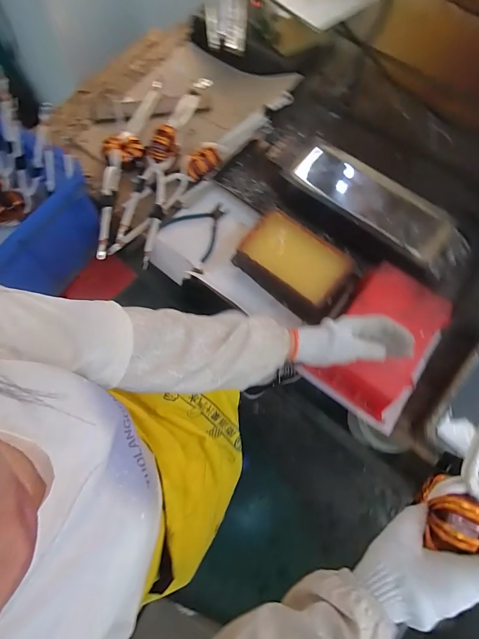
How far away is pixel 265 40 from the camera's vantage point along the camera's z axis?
2.850ft

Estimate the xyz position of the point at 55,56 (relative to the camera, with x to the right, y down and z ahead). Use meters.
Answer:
(-0.769, -1.100, 1.372)

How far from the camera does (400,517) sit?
0.344 metres

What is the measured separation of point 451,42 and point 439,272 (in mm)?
651

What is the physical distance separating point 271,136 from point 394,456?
111.0 cm

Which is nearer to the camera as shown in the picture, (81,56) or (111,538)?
(111,538)

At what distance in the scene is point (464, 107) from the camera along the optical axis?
33.66 inches

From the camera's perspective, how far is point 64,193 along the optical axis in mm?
615

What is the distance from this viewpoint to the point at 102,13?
117.4 cm

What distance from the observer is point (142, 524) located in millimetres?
280

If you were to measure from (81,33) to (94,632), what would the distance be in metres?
1.701

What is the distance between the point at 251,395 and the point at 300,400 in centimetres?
39.0

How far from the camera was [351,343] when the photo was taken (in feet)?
1.486

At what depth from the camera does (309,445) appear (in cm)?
127.4

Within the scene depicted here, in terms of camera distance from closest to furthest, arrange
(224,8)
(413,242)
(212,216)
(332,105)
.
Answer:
(413,242), (212,216), (332,105), (224,8)

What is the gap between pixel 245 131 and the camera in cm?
74.7

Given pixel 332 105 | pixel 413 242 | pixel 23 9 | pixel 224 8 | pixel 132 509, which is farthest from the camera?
pixel 23 9

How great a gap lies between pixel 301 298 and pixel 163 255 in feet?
1.021

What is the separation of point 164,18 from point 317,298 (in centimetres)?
123.4

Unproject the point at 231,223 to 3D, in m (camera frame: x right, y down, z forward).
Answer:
(-0.018, -0.214, 0.730)

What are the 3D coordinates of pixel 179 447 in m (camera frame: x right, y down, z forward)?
(-0.094, 0.201, 0.517)

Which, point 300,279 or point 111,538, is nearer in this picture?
point 111,538

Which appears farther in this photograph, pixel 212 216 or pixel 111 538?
pixel 212 216
